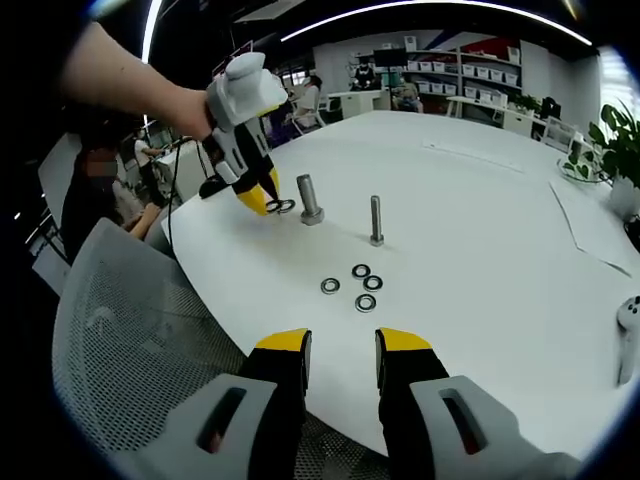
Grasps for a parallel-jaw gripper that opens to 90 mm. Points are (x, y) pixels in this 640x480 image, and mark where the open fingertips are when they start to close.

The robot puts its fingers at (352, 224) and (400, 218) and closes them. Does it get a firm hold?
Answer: Yes

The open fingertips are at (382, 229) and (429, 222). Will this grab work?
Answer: No

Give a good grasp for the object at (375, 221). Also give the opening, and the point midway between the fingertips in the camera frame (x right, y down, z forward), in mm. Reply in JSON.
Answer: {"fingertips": [[365, 221], [387, 220]], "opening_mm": 23, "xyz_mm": [48, -19, 229]}

